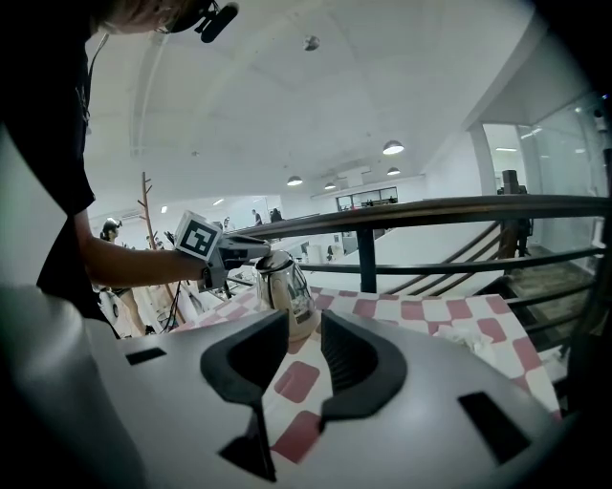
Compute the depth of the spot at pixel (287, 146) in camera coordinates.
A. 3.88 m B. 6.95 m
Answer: A
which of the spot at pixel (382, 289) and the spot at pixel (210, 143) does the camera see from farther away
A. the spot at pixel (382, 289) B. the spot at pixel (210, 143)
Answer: B
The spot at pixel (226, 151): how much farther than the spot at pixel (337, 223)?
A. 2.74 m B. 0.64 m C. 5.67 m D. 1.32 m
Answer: A
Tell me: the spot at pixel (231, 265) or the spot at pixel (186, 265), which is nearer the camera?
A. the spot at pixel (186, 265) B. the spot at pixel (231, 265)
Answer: A
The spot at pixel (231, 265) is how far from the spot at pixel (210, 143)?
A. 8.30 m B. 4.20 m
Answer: B
